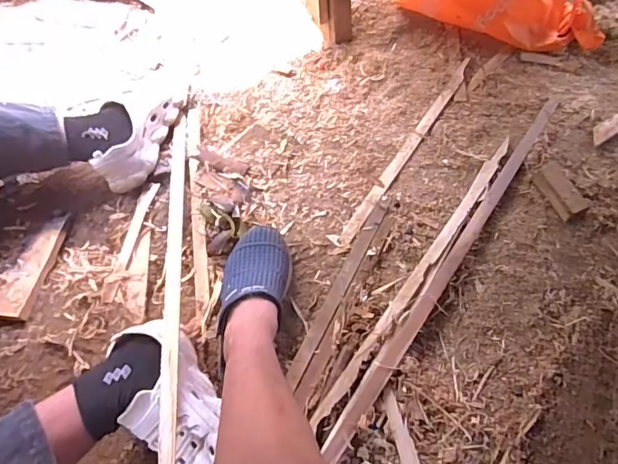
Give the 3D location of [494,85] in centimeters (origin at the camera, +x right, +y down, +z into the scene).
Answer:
(40.7, -31.6, 96.9)

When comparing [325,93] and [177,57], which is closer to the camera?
[325,93]

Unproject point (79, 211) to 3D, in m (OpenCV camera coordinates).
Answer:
(-0.417, -0.038, 0.938)

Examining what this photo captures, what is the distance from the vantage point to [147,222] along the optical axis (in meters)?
0.89

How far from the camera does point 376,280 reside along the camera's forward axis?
2.553 feet

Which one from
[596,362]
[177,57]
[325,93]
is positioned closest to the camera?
[596,362]

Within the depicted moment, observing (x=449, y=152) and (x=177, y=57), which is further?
(x=177, y=57)

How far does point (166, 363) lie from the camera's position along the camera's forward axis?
0.64 metres

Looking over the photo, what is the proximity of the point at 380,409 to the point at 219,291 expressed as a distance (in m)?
0.32

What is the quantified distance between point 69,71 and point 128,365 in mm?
1068

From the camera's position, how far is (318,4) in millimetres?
994

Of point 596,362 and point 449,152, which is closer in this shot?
point 596,362

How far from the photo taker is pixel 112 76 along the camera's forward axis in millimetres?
1363

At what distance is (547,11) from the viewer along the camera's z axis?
3.354ft

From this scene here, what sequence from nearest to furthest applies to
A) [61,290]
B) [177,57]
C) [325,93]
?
[61,290]
[325,93]
[177,57]

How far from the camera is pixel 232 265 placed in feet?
2.59

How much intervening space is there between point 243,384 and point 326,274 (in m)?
0.33

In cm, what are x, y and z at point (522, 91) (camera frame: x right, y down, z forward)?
(46.2, -30.2, 95.2)

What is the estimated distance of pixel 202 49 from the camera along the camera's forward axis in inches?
53.80

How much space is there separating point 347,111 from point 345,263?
352 millimetres

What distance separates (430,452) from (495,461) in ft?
0.29

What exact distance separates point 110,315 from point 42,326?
11.2cm

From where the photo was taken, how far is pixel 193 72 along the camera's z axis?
128.8 centimetres
